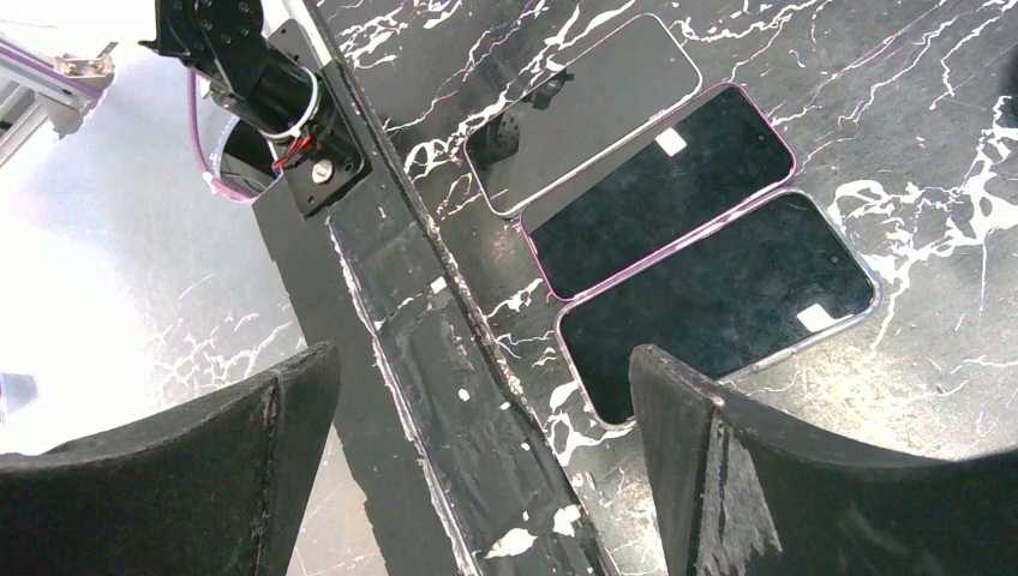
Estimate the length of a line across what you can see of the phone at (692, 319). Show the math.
Actual span: about 14.7 cm
Endpoints: (578, 376), (844, 244)
Span in the image = sqrt((844 - 578)^2 + (376 - 244)^2) = 297 px
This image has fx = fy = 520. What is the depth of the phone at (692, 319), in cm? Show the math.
Distance from the camera = focal length * actual span / span in the image = 520 * 14.7 / 297 = 25.7 cm
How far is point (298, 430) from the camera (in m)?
0.120
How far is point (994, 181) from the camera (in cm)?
23.8
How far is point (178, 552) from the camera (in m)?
0.077
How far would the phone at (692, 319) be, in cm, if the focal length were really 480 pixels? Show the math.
Distance from the camera = focal length * actual span / span in the image = 480 * 14.7 / 297 = 23.8 cm
